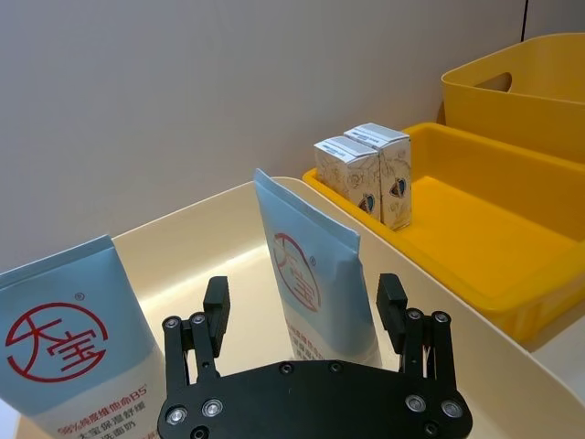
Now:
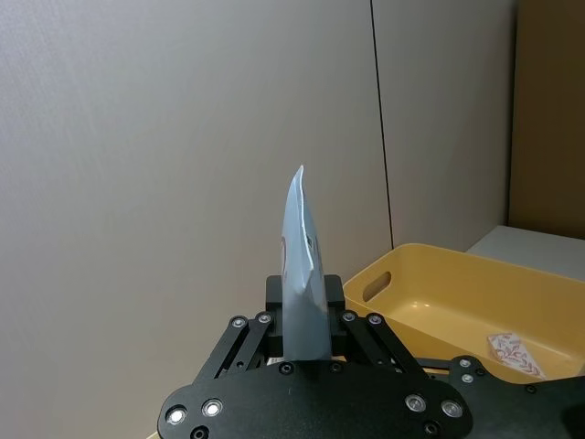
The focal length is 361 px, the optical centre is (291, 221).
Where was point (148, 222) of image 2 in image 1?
out of view
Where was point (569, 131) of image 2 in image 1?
out of view
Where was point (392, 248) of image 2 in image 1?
[521, 40]
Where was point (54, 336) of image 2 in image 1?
[74, 40]
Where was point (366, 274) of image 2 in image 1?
[477, 67]
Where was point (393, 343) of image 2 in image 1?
on the gripper
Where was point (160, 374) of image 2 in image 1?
[206, 131]
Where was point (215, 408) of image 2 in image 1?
on the gripper
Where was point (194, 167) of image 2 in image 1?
out of view
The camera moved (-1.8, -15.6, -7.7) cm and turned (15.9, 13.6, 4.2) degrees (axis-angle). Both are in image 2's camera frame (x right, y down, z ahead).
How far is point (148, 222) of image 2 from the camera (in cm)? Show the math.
Match in image 1: out of view, so can't triangulate
Depth by eye ≈ 36.2 cm
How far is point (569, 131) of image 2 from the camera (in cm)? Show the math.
Match in image 1: out of view, so can't triangulate
Depth by eye ≈ 75.5 cm
